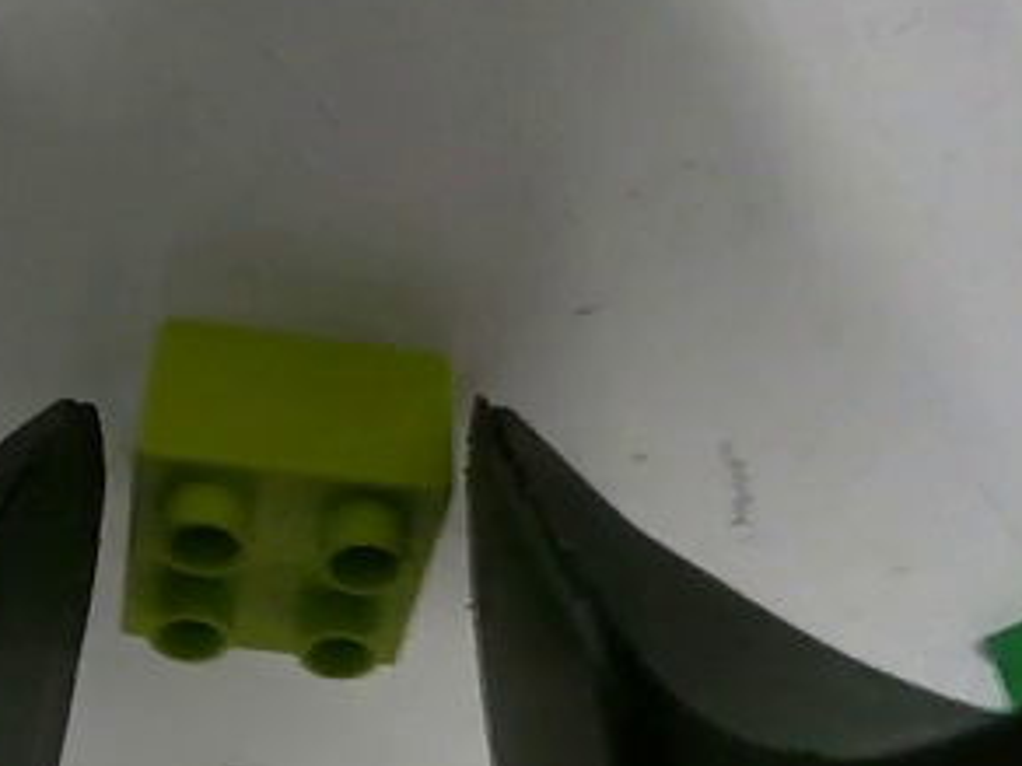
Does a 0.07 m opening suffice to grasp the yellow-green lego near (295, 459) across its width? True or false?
true
